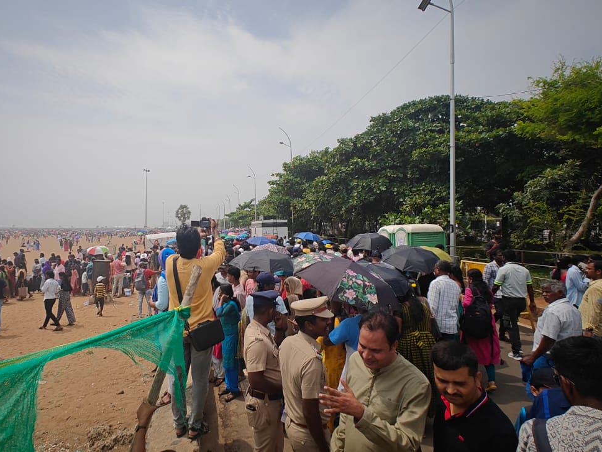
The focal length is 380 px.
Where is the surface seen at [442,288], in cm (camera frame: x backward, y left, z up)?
(-501, -165, -76)

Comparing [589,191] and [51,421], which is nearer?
[51,421]

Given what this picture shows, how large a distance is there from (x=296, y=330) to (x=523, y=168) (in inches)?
765

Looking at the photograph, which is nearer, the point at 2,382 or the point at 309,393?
the point at 2,382

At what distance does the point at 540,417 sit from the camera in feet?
7.86

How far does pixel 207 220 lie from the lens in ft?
14.0

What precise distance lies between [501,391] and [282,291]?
121 inches

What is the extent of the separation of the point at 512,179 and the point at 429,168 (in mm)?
3713

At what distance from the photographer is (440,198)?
63.9ft

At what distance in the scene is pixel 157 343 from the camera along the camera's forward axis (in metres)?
2.54

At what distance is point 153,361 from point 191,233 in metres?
1.31

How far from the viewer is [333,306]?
167 inches

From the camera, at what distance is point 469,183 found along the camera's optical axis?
20616 millimetres

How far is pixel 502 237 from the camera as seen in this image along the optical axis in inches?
619

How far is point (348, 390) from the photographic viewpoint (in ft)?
6.60

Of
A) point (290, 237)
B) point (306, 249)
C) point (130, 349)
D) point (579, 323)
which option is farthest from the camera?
point (290, 237)

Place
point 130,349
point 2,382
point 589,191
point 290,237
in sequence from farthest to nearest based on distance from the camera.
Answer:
1. point 290,237
2. point 589,191
3. point 130,349
4. point 2,382

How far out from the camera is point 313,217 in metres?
32.9

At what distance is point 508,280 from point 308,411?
216 inches

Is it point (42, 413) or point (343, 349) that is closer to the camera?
point (343, 349)

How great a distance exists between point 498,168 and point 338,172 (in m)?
8.50

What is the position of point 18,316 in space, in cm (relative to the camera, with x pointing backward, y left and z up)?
(-1074, 898, -289)

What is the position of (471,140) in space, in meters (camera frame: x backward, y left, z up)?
(-19.54, -7.75, 4.03)
